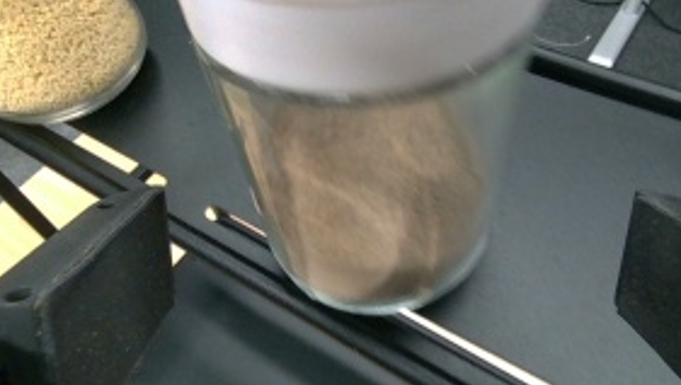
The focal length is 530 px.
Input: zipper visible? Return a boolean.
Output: false
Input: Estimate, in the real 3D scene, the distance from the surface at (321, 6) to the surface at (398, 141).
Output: 1.2 in
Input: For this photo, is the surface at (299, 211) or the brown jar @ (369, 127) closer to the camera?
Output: the brown jar @ (369, 127)
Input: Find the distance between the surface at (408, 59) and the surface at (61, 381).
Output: 2.7 in
